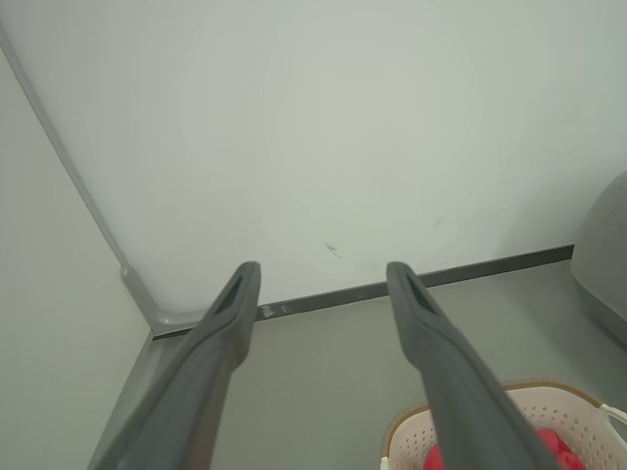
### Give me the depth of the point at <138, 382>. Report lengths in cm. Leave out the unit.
72.6

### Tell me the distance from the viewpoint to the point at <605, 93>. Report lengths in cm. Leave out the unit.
63.0

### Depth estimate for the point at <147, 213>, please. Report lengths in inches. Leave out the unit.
29.5

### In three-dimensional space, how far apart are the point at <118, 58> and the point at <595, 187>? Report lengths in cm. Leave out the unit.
110.3

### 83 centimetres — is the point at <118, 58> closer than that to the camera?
Yes.

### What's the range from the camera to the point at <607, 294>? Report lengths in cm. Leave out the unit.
53.4

